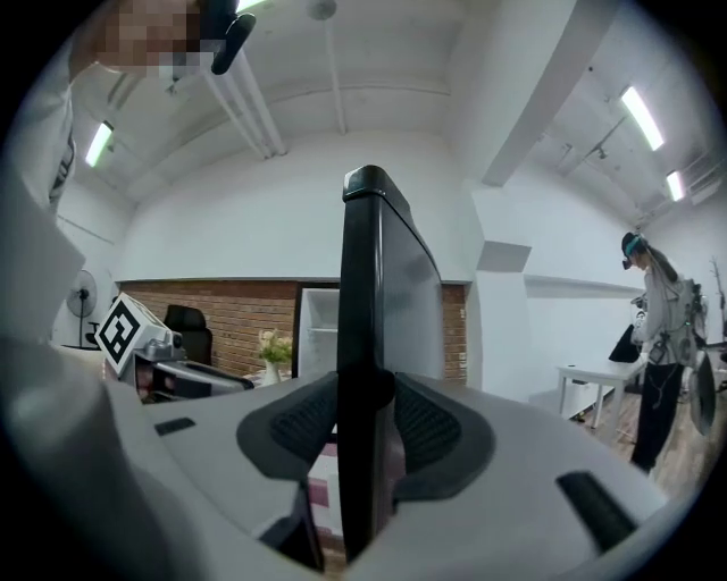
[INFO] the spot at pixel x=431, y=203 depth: 1.2 m
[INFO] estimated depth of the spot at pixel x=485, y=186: 1.0 m
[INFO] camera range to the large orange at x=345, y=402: large orange not visible
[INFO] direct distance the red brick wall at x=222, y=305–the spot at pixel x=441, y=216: 2.0 m
